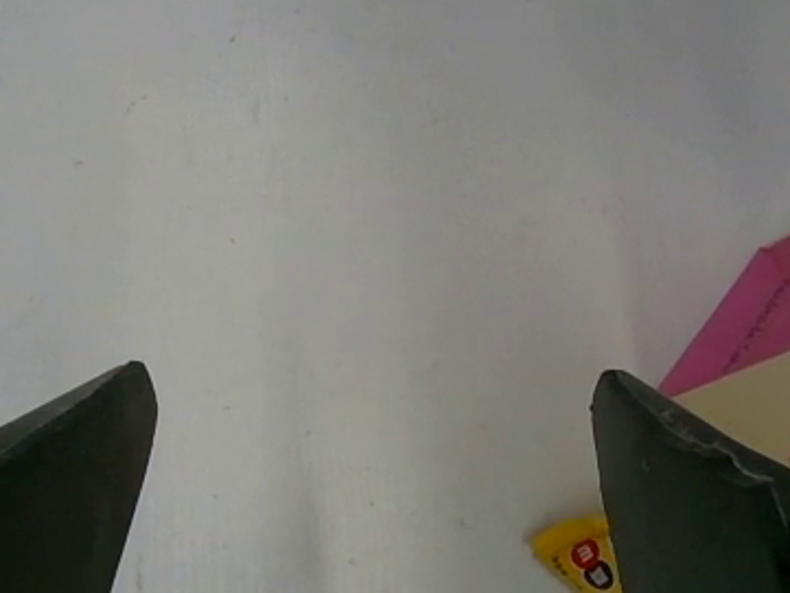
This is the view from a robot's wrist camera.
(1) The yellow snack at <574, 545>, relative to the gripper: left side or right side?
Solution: right
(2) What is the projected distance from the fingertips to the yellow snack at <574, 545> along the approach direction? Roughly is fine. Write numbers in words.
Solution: six centimetres
